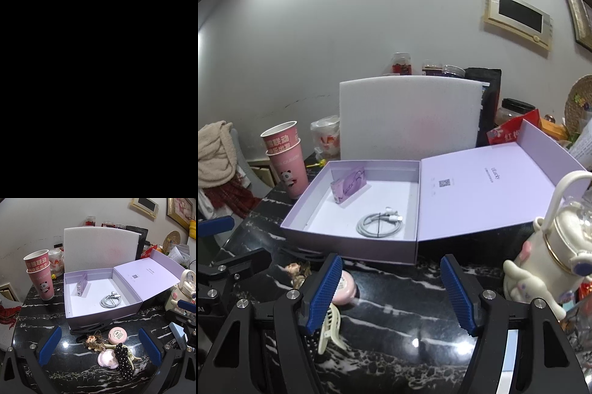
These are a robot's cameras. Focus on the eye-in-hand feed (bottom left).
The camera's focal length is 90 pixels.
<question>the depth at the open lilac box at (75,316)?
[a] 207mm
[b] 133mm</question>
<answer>a</answer>
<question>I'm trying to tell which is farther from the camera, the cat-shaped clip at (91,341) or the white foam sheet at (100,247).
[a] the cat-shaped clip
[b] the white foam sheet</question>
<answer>b</answer>
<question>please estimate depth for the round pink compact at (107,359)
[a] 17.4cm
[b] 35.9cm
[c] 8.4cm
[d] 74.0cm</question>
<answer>a</answer>
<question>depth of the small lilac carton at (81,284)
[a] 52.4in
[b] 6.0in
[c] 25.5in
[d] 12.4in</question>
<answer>d</answer>
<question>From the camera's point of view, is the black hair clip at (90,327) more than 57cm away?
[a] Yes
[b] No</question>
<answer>b</answer>
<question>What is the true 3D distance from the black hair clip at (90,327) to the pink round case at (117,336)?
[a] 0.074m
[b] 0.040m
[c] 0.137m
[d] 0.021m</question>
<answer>a</answer>
